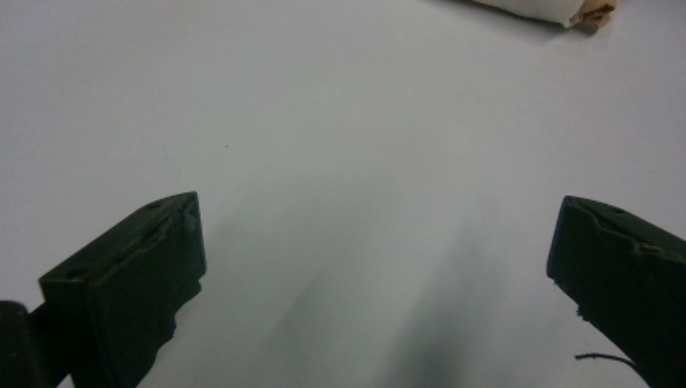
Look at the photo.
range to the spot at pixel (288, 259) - 5.4 inches
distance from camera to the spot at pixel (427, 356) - 4.6 inches
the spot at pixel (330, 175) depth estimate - 6.2 inches
